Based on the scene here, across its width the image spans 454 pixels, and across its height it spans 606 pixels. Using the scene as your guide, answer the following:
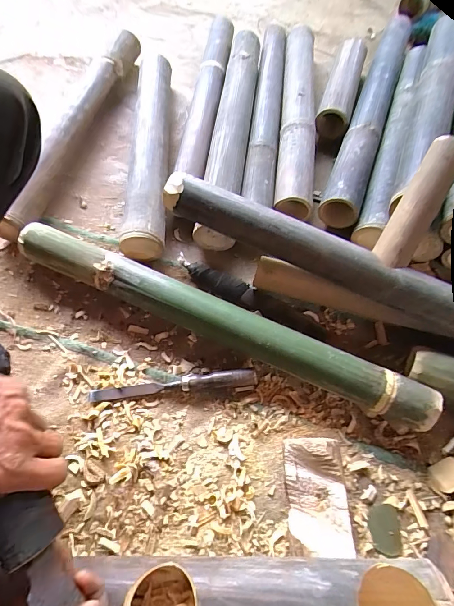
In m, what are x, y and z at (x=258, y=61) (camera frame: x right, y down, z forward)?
(0.074, -0.562, 0.818)

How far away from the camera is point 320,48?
0.926 meters

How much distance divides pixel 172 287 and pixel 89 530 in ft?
1.094

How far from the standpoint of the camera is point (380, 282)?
48.7cm

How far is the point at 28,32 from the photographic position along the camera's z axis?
982 millimetres

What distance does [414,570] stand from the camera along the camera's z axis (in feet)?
1.097

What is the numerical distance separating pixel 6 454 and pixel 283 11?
1277mm

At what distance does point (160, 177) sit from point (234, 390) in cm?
40.3

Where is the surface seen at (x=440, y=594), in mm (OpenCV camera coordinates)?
(191, 260, 314)

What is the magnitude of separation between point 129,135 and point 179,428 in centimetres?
62.8

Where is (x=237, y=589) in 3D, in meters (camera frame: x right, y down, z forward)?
(0.010, 0.272, 0.334)

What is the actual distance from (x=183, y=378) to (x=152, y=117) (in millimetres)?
504

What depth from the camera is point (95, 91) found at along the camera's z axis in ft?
2.472

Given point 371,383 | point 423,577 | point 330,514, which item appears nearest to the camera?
point 423,577

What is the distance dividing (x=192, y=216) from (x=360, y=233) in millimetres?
292

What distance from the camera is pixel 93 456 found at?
47.7 cm

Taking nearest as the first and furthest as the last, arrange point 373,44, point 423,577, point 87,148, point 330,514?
point 423,577 < point 330,514 < point 87,148 < point 373,44

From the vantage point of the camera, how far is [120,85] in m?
0.793

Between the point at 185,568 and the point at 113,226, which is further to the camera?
the point at 113,226

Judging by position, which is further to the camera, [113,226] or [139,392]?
[113,226]

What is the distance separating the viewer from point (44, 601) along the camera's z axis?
0.273 metres

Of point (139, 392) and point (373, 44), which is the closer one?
point (139, 392)

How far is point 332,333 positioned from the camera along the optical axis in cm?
57.1
